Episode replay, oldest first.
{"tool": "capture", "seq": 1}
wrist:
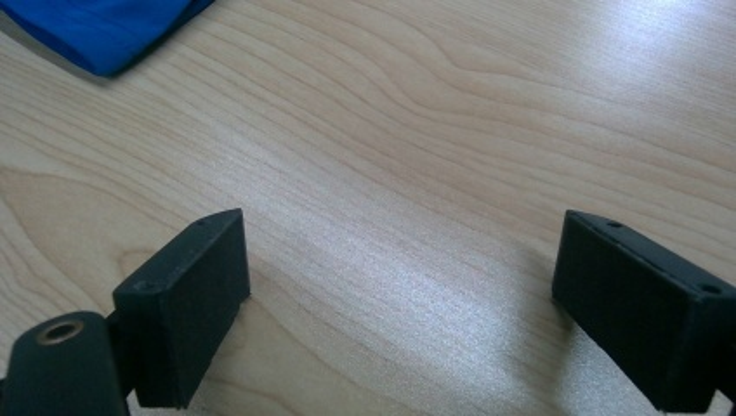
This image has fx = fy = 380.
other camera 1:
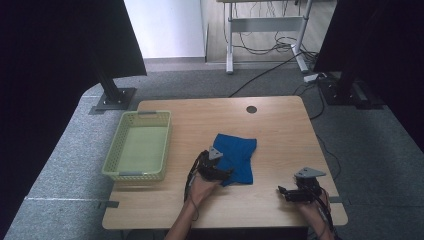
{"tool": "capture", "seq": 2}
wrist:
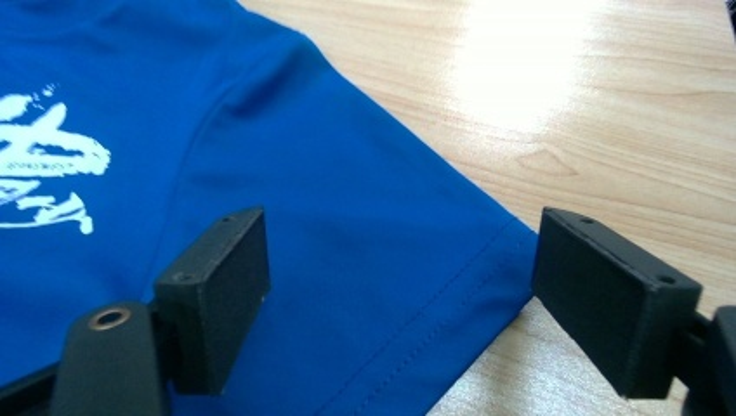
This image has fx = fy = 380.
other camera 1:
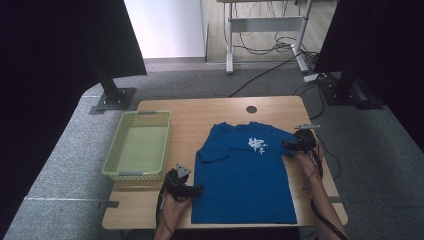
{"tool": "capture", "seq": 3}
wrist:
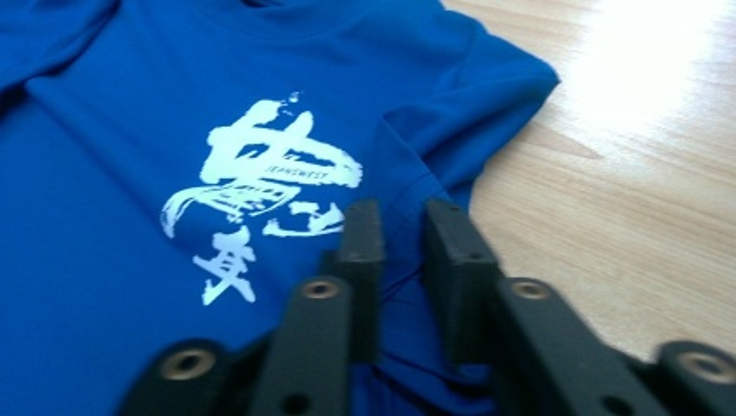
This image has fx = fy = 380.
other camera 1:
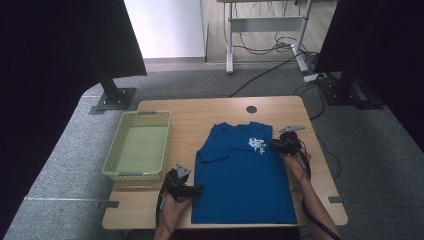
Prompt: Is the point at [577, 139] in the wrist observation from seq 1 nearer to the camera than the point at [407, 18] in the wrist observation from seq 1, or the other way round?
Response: The point at [577, 139] in the wrist observation from seq 1, I think.

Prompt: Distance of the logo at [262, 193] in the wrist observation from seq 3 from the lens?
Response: I'd estimate 132 mm.

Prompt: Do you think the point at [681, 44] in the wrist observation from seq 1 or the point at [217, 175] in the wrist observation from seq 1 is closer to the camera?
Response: Should be the point at [217, 175] in the wrist observation from seq 1.

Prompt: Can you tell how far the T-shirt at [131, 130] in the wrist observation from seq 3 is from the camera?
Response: 153 mm.

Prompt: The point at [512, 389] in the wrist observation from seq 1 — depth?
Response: Looks like 89 mm.

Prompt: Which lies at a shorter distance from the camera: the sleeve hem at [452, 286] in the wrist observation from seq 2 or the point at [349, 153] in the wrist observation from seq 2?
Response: The sleeve hem at [452, 286] in the wrist observation from seq 2 is nearer.

